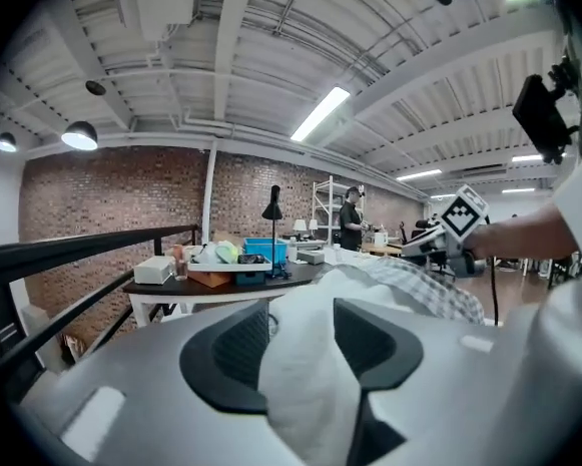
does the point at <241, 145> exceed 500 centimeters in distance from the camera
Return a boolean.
False
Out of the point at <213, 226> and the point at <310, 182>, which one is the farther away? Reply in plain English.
Comparing how far the point at <213, 226> and the point at <310, 182> are from the camera, the farther is the point at <310, 182>.
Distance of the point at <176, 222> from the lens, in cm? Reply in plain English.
Seen from the camera, the point at <176, 222> lies at a depth of 237 centimeters.
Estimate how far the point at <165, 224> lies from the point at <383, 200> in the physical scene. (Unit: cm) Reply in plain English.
Between the point at <383, 200> and the point at <165, 224>, the distance is 560 centimeters.
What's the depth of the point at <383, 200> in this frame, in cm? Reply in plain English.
Seen from the camera, the point at <383, 200> lies at a depth of 428 centimeters.
